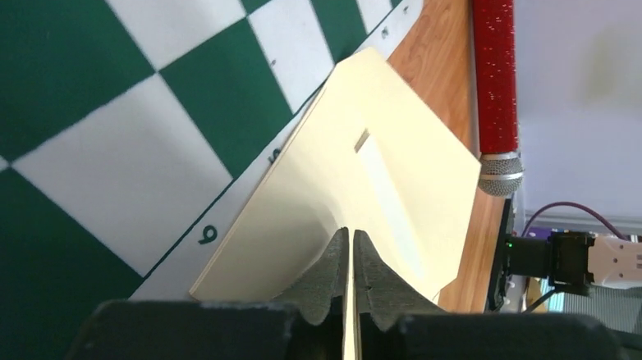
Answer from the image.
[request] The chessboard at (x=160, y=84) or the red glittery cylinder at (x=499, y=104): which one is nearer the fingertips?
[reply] the chessboard
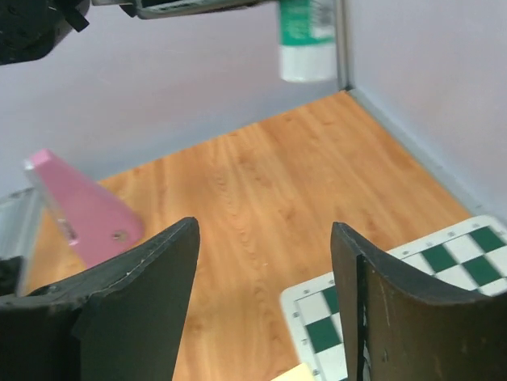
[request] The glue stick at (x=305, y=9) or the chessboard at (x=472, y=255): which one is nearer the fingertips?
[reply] the glue stick
